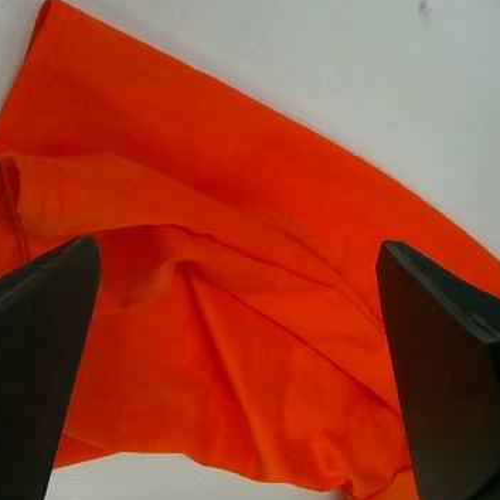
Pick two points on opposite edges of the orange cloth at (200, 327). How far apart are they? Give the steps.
Actual span ~ 22.0 cm
Edge pixels: (137, 451), (302, 127)
Span in pixels = sqrt((302 - 137)**2 + (451 - 127)**2) = 364 px
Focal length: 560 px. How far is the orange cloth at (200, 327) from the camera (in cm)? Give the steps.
Distance from the camera = focal length * actual span / span in pixels = 560 * 22.0 / 364 = 33.8 cm
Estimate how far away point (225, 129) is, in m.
0.315
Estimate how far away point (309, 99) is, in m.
0.364
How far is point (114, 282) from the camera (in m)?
0.274
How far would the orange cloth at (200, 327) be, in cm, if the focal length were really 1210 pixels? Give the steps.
Distance from the camera = focal length * actual span / span in pixels = 1210 * 22.0 / 364 = 73.1 cm
